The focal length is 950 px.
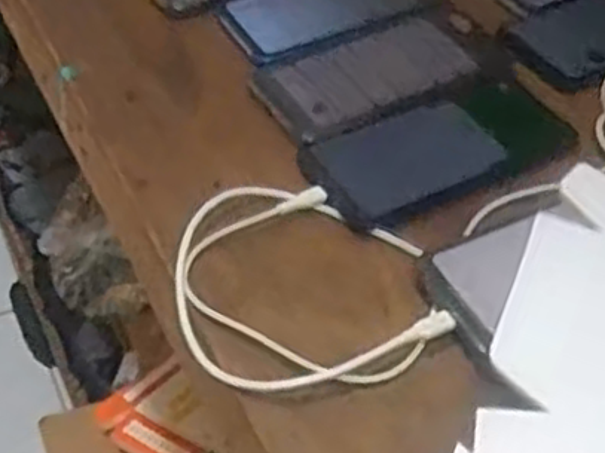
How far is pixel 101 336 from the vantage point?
3.878ft

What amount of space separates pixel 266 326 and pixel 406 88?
204 millimetres

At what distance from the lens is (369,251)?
0.522m

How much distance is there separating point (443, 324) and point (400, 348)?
26mm

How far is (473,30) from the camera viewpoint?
25.97 inches

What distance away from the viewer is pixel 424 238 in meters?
0.537

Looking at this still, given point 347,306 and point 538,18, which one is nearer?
point 347,306

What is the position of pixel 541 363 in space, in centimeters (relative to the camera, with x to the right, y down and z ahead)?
(11.2, 6.4, 45.4)

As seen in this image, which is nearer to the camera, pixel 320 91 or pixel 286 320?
pixel 286 320

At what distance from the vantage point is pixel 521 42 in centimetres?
65.2

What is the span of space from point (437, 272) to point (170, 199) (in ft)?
0.521

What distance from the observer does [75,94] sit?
617 mm

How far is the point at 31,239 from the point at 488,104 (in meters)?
0.831

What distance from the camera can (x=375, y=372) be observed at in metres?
0.473

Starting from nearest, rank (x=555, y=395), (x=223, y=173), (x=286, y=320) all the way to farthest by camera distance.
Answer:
1. (x=555, y=395)
2. (x=286, y=320)
3. (x=223, y=173)

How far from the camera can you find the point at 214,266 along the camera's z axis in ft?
1.684

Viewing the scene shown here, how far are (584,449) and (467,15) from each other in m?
0.344

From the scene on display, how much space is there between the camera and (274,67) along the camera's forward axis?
62.1 centimetres

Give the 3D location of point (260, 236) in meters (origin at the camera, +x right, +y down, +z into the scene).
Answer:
(-0.023, 0.006, 0.528)

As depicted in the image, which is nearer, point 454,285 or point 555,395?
point 555,395

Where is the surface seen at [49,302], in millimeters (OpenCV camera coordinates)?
(-334, 100, 1251)

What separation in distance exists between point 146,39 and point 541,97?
0.265 meters

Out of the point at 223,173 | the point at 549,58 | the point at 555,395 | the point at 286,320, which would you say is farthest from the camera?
the point at 549,58
